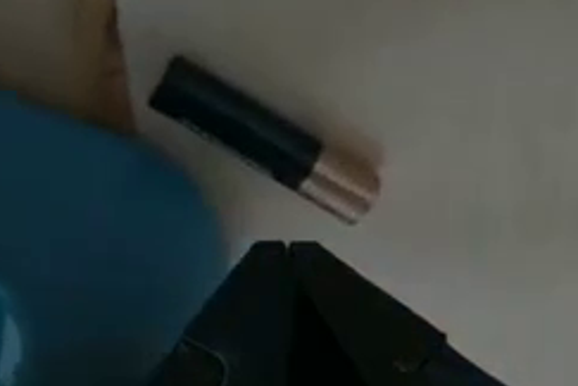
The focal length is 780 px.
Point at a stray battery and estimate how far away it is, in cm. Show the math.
Pixel: (267, 134)
Edges: (161, 78), (376, 201)
Span in pixels = sqrt((376 - 161)^2 + (201 - 78)^2) = 248 px
Actual span: about 4.5 cm
Distance from the camera = focal length * actual span / span in pixels = 780 * 4.5 / 248 = 14.2 cm
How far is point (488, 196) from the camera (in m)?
0.136
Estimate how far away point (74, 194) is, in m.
0.120
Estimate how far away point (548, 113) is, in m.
0.124
